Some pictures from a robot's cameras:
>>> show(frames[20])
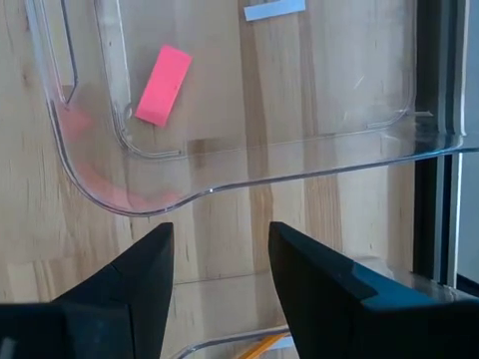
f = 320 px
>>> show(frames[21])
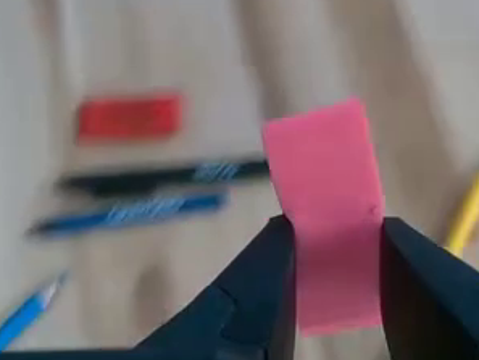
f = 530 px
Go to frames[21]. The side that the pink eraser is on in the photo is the right.
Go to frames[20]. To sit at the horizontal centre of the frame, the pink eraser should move right.
